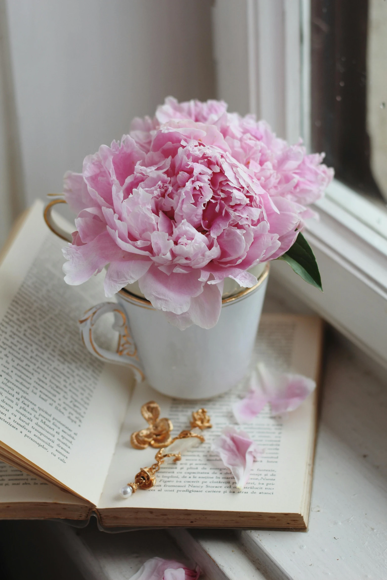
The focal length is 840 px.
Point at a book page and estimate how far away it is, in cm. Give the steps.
Pixel: (264, 431)
Opposite edges: (99, 507), (318, 370)
Size in the image = sqrt((318 - 99)^2 + (507 - 370)^2) = 258 px
Real size: about 13.8 cm
Depth = focal length * real size / size in the image = 840 * 13.8 / 258 = 44.9 cm
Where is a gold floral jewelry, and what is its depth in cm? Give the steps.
Pixel: (176, 453)
Opposite edges: (122, 496), (208, 416)
Size in the image = sqrt((208 - 122)^2 + (496 - 416)^2) = 117 px
Real size: about 6.4 cm
Depth = focal length * real size / size in the image = 840 * 6.4 / 117 = 45.9 cm
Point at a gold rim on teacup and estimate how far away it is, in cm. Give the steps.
Pixel: (224, 300)
Opposite edges: (125, 299), (264, 280)
Size in the image = sqrt((264 - 125)^2 + (299 - 280)^2) = 140 px
Real size: about 7.3 cm
Depth = focal length * real size / size in the image = 840 * 7.3 / 140 = 43.8 cm
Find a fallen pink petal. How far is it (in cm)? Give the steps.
Pixel: (272, 393)
Opposite edges: (233, 407), (312, 379)
Size in the image = sqrt((312 - 233)^2 + (407 - 379)^2) = 84 px
Real size: about 4.8 cm
Depth = focal length * real size / size in the image = 840 * 4.8 / 84 = 48.0 cm
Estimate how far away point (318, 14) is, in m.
0.502
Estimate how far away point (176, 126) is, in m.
0.406
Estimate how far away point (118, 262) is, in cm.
38.5
